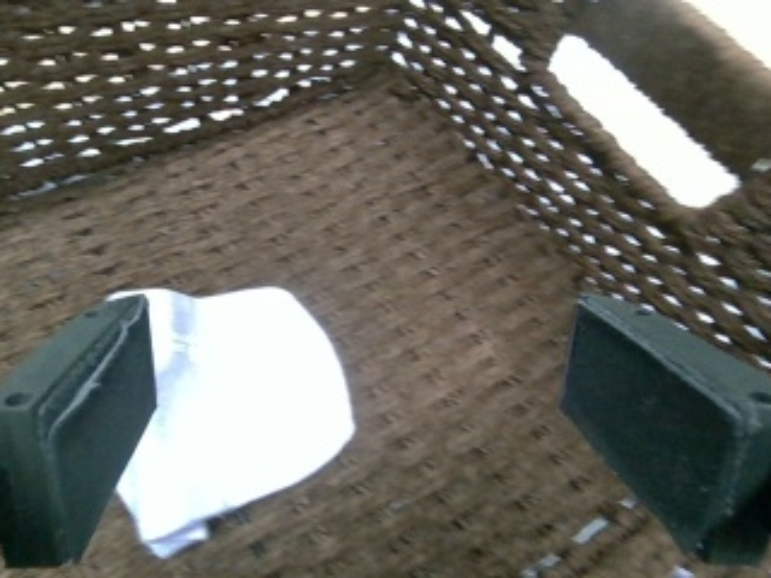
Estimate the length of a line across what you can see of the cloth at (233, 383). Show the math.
Physical size ≈ 8.4 cm
Edges: (231, 292), (237, 506)
Apparent size = sqrt((237 - 231)^2 + (506 - 292)^2) = 214 px
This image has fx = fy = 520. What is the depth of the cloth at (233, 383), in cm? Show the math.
Depth = focal length * physical size / apparent size = 520 * 8.4 / 214 = 20.4 cm
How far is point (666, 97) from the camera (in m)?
0.172
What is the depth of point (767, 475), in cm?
6.3
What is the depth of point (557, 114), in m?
0.215
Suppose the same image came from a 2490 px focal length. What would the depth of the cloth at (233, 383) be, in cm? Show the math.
Depth = focal length * physical size / apparent size = 2490 * 8.4 / 214 = 97.7 cm
